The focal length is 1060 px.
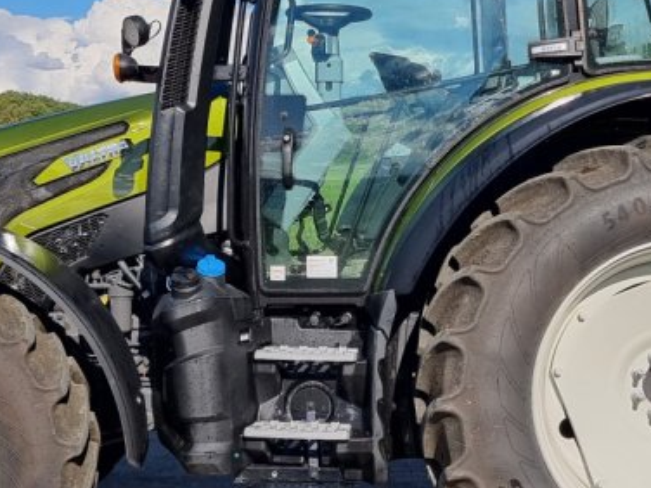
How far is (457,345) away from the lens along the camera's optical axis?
2.86 m

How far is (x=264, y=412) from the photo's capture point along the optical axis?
3235 mm

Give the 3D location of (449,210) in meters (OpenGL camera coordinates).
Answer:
(0.36, 0.10, -3.04)

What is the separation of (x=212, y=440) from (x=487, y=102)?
1.31 m

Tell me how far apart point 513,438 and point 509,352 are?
0.77ft

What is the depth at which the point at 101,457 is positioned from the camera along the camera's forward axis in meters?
3.46

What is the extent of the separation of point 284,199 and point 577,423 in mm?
1109

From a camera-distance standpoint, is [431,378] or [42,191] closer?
[431,378]

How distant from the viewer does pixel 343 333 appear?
331 cm

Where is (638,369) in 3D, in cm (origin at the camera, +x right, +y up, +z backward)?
(92, -37, -310)

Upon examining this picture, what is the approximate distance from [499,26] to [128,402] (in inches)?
62.3

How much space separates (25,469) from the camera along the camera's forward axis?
9.56 feet

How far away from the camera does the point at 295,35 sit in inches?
130

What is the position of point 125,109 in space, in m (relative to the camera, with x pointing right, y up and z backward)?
(-0.71, 0.48, -3.74)

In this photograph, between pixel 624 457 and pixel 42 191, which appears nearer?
pixel 624 457

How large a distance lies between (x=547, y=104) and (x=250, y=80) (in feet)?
3.02

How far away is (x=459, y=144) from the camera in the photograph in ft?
10.5

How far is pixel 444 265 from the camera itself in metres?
3.07

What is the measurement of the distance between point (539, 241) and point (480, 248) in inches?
6.4

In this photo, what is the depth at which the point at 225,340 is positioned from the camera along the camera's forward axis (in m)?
3.17
